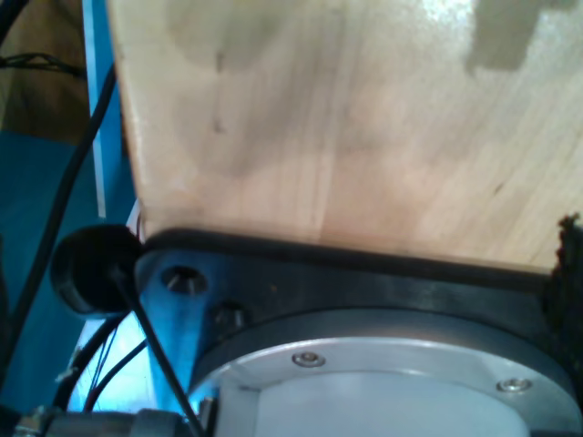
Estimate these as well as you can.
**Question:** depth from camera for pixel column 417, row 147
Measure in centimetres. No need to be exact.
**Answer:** 11 centimetres

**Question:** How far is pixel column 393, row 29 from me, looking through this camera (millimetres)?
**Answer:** 96 millimetres

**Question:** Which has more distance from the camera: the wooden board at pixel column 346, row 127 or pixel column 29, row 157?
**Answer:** pixel column 29, row 157

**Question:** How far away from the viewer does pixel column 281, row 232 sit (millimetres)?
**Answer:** 135 millimetres

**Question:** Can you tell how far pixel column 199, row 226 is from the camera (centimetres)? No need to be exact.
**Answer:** 14 centimetres

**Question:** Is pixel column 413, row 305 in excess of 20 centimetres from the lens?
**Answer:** no

